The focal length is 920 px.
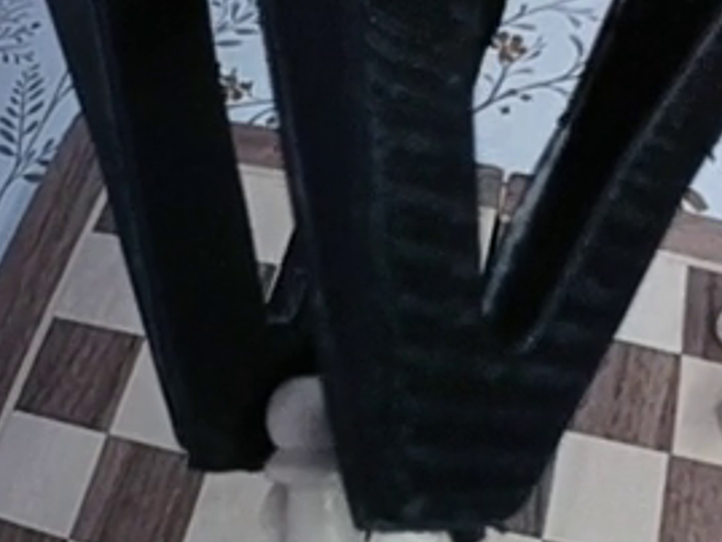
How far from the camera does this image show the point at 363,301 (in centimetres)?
6.4

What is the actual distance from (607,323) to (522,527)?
15.4cm

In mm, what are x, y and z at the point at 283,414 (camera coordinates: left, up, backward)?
(7, -13, -85)

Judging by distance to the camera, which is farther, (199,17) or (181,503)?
(181,503)

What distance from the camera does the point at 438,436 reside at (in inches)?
2.75

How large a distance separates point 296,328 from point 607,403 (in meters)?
0.166

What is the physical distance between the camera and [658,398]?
0.237 meters

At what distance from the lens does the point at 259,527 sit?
220 millimetres

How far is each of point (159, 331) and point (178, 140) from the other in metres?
0.018

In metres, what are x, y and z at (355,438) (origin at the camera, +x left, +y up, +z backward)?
(0.000, -0.013, -0.068)

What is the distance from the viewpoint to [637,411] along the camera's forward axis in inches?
9.27

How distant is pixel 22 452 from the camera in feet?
0.760

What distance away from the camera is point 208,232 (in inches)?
3.31

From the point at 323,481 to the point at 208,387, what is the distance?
0.55 inches

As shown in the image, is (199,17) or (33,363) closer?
(199,17)

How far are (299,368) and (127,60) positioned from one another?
0.034 m

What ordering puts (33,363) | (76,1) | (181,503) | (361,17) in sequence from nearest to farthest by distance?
(361,17), (76,1), (181,503), (33,363)

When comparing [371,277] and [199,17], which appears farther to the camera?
[199,17]

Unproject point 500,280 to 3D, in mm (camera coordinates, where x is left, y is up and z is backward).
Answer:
(-12, -1, -77)

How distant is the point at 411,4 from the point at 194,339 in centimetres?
3.9

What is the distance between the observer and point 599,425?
233 millimetres

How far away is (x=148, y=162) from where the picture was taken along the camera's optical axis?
0.081 m

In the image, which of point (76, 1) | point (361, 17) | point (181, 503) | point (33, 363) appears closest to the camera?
point (361, 17)
